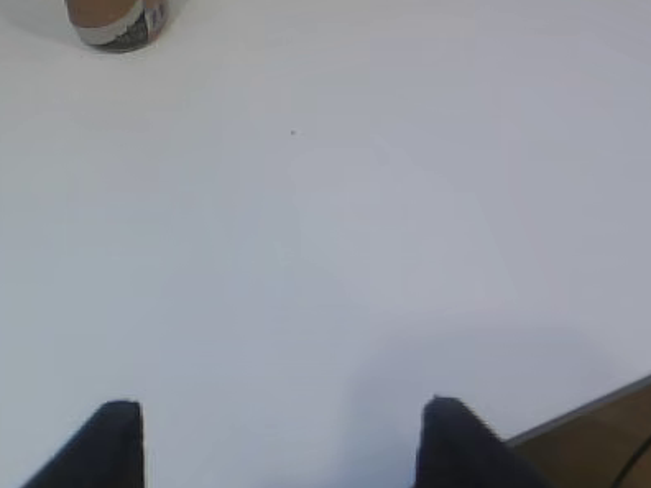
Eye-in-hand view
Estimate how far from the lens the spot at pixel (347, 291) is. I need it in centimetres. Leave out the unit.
38.5
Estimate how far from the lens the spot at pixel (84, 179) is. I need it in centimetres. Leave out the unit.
41.1
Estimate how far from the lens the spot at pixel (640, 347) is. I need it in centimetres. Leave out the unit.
38.0
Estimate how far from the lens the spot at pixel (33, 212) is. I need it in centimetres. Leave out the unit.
39.7
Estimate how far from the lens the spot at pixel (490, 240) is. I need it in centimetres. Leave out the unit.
40.8
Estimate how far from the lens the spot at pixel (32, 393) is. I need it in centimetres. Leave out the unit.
34.4
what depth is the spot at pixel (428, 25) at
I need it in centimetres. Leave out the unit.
49.4
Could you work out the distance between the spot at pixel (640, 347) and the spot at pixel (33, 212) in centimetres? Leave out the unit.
29.5
